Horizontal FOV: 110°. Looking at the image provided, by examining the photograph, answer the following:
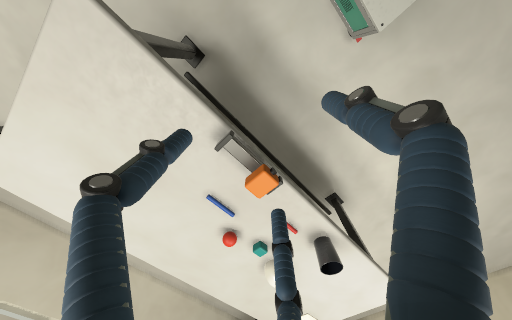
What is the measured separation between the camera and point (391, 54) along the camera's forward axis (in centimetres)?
112.6

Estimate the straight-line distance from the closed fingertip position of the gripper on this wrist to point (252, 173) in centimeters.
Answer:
39.2

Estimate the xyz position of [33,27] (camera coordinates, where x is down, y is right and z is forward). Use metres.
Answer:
(-0.798, -1.340, 1.091)

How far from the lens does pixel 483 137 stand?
1365 millimetres

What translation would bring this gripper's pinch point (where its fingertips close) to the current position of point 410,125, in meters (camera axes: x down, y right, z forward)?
(-0.009, 0.046, -0.106)

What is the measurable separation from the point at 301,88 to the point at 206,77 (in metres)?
0.64

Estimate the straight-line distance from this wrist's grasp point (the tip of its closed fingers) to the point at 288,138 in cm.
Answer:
126.2

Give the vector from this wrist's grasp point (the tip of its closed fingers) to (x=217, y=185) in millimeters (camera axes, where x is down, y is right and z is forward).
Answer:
(95, -146, 489)

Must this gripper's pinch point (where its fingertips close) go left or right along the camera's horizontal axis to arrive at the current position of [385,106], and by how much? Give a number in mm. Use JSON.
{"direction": "right", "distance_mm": 53}

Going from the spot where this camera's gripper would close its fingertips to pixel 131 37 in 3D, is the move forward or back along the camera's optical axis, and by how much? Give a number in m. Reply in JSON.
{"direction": "forward", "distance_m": 0.285}

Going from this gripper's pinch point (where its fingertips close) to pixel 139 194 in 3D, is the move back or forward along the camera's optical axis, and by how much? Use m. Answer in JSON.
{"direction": "back", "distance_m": 0.075}

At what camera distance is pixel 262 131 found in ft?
4.50

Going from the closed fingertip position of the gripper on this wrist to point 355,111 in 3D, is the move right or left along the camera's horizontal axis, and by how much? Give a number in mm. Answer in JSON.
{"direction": "right", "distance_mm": 45}

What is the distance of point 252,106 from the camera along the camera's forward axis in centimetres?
128.6

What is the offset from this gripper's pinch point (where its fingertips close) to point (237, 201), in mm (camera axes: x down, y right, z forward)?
(161, -77, 522)

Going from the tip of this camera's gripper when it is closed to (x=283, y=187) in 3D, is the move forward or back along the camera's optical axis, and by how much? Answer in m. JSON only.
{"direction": "forward", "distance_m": 0.488}

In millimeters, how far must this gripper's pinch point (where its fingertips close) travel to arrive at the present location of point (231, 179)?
490

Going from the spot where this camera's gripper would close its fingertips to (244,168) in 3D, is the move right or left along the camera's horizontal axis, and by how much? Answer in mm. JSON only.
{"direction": "left", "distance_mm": 46}

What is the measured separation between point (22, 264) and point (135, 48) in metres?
2.42

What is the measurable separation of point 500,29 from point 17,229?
3.99 metres
